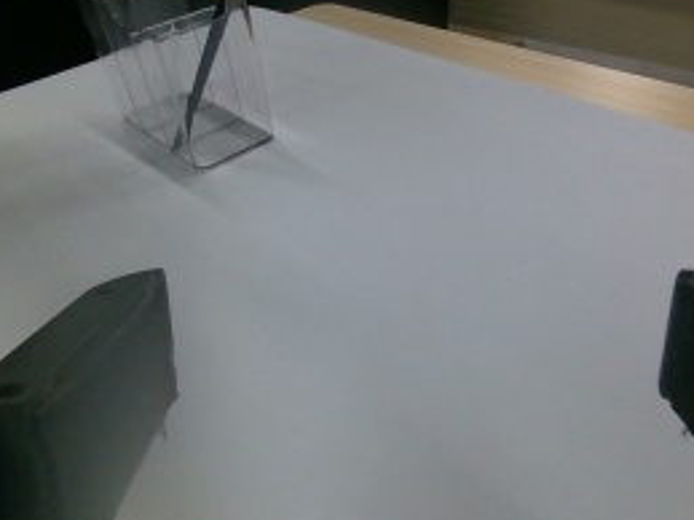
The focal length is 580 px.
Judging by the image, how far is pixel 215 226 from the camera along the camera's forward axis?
32.4 cm

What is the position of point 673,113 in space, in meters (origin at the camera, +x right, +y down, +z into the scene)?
(0.229, -0.102, 0.398)

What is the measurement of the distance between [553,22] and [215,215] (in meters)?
1.42

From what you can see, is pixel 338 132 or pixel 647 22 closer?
pixel 338 132

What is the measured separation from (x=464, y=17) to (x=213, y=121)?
58.36 inches

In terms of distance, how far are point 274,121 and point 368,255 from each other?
17.3 cm

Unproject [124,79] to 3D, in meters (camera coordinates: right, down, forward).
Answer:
(-0.150, -0.122, 0.397)

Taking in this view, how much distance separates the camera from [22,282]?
309mm

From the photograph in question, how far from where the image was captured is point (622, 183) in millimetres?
305

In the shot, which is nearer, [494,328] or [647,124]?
[494,328]

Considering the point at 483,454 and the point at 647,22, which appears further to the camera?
the point at 647,22

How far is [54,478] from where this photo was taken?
2.47 inches

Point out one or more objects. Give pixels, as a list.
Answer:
- clear holder [180,65]

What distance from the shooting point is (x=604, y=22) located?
1.39 m

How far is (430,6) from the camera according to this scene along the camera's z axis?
132.5 cm

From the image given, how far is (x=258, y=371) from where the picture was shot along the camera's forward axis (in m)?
0.24

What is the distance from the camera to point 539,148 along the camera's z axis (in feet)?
1.13

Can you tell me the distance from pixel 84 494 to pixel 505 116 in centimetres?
35.9
